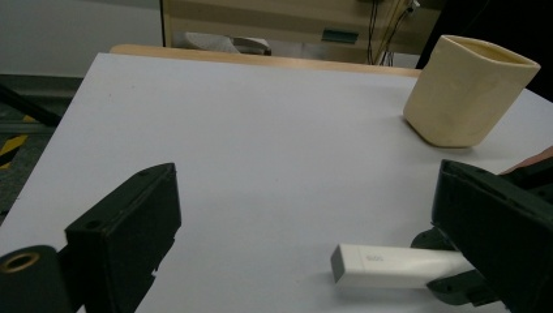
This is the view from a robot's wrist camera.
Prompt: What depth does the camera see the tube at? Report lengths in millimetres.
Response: 167

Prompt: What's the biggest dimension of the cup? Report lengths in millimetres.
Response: 139

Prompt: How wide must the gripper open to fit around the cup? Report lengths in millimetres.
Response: 98

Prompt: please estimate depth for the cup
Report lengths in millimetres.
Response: 291

